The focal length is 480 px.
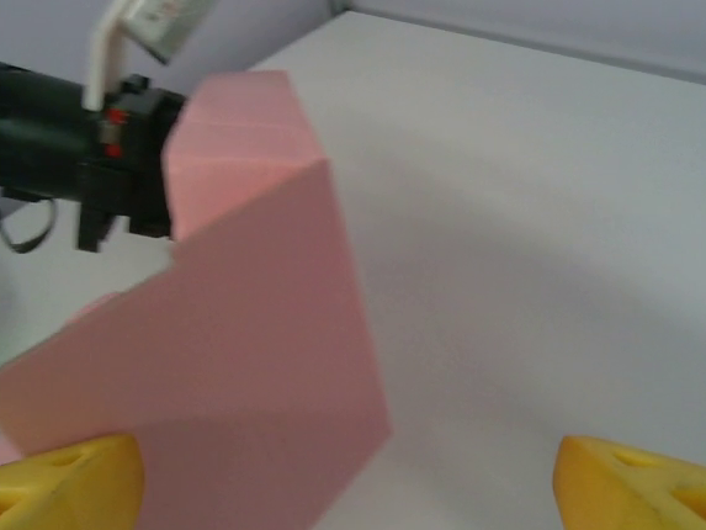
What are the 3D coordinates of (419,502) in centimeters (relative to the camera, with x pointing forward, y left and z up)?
(28.2, -3.9, -14.0)

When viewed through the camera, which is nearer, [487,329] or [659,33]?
[487,329]

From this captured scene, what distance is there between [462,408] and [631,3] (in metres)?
0.49

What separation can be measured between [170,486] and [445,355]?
0.855ft

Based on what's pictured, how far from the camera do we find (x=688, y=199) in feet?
1.25

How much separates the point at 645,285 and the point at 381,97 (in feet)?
1.21

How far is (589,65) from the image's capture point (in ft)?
1.71

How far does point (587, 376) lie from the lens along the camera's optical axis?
30.7cm

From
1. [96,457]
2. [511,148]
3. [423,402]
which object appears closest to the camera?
[96,457]

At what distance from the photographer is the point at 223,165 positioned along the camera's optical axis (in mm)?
124

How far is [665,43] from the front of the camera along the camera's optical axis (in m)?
0.51

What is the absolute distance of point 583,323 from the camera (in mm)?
331

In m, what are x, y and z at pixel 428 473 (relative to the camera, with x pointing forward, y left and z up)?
(0.291, -0.046, -0.128)

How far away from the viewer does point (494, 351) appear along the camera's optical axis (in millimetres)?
333

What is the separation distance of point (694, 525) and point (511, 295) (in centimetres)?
30.8

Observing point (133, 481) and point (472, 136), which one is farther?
point (472, 136)

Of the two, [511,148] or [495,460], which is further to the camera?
[511,148]

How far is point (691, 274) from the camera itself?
0.34 meters

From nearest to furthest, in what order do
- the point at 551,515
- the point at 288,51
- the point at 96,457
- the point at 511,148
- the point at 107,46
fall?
1. the point at 96,457
2. the point at 107,46
3. the point at 551,515
4. the point at 511,148
5. the point at 288,51

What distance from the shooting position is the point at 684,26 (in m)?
0.50

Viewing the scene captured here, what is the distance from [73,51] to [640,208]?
2.376ft

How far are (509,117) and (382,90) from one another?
16.9 centimetres

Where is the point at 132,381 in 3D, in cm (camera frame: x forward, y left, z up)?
(9.0, 4.2, -2.2)
